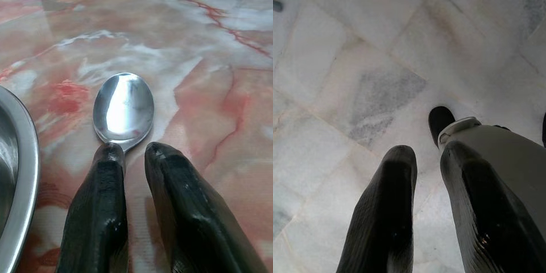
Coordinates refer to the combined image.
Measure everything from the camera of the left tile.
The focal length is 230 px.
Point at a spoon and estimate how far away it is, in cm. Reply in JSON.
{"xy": [123, 109], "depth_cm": 15.1}
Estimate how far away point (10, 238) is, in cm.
7.1
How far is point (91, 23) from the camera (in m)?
0.275
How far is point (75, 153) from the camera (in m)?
0.142
